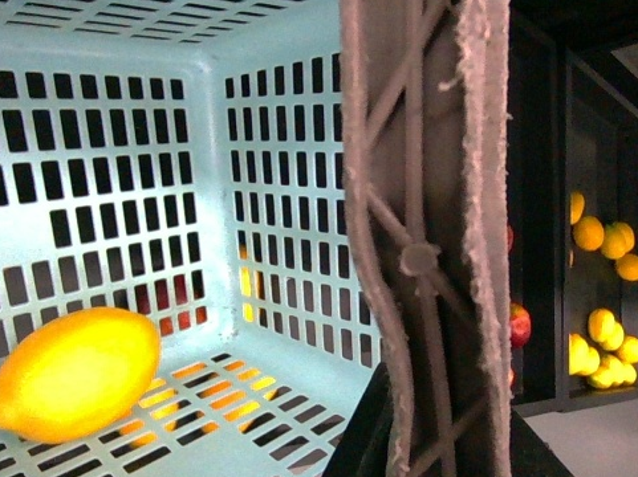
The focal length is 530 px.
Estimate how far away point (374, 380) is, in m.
0.092
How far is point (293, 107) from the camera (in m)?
0.293
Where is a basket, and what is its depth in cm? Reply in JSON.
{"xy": [145, 104], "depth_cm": 30.8}
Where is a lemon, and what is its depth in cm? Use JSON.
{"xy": [80, 371], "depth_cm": 26.0}
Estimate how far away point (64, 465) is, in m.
0.261
